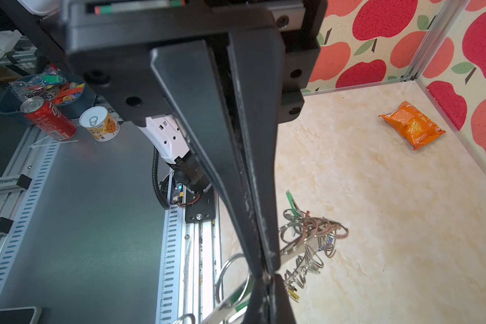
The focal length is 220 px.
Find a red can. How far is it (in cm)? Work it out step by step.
Location: (38, 110)
Edges: (40, 128), (57, 108)
Size in pixels = √((57 - 40)² + (128 - 108)²) = 26 px
True size ≈ 6.8 cm
Depth = focal length · true size / size in pixels = 220 · 6.8 / 26 = 57.5 cm
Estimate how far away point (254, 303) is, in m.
0.07
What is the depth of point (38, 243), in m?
0.51
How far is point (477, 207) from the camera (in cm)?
52.9
